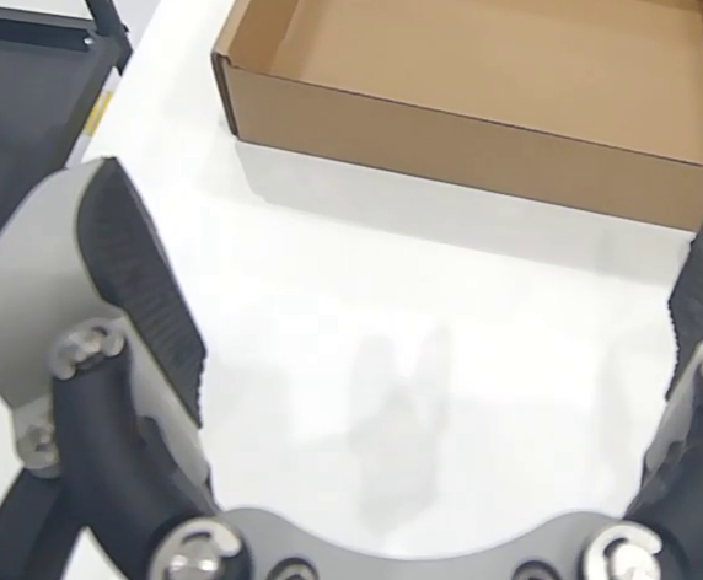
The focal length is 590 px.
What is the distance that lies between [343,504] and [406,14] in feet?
0.95

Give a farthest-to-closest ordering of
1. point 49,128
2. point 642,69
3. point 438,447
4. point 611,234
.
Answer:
point 49,128, point 642,69, point 611,234, point 438,447

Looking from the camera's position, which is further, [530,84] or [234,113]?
[530,84]

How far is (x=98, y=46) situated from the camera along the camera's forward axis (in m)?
0.51

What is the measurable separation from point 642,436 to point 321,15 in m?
0.30

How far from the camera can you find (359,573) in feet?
0.22

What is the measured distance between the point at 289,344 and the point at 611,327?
0.16 meters

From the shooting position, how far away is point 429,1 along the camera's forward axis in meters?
0.37

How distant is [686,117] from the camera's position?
34.9cm

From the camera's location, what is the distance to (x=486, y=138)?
0.887 ft

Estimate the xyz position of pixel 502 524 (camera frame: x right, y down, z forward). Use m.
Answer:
(0.064, 0.098, 0.264)

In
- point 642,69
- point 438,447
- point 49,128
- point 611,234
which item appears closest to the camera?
point 438,447

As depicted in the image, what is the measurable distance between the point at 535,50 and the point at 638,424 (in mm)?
233

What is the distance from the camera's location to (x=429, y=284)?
29.9 centimetres

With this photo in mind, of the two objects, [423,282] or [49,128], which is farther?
[49,128]

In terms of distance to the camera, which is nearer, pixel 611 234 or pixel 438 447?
pixel 438 447

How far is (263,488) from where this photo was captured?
26.5 centimetres

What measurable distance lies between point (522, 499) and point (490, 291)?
0.308ft

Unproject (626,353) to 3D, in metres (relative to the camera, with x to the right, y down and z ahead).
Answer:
(0.135, 0.031, 0.290)

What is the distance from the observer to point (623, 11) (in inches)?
14.95

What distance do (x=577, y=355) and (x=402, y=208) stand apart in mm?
114

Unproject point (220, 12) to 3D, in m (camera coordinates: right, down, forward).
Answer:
(-0.085, -0.175, 0.356)

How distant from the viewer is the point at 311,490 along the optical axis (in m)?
0.27
